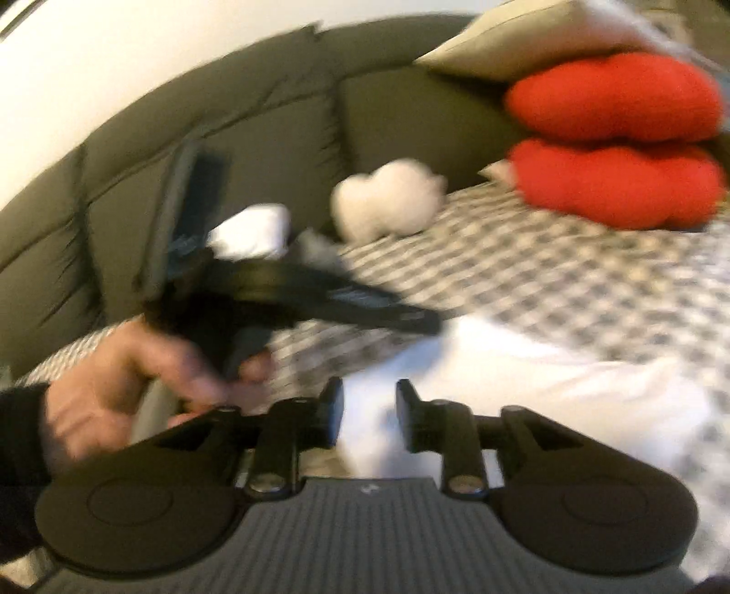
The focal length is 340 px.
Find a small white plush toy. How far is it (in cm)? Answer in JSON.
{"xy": [401, 198], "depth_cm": 44.3}
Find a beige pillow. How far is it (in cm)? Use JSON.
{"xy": [518, 38], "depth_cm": 32.0}
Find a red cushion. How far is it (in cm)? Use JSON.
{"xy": [614, 186], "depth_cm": 30.6}
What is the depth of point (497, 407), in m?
0.190
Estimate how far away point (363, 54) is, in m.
0.540
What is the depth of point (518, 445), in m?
0.067
